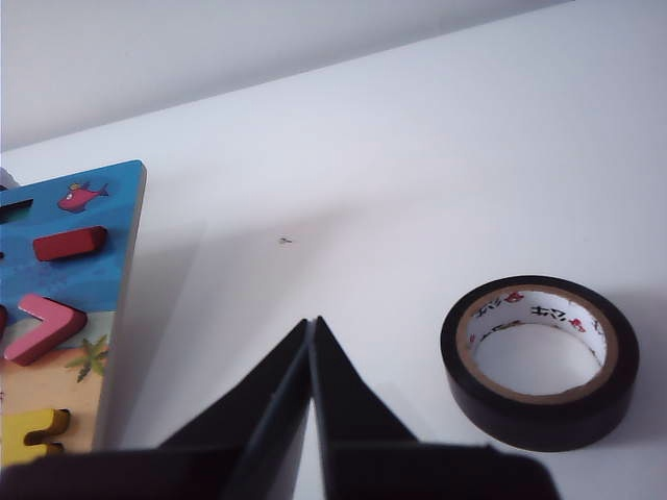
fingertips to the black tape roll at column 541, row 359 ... 3.6 inches
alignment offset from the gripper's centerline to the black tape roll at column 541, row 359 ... right 3.2 inches and down 1.2 inches
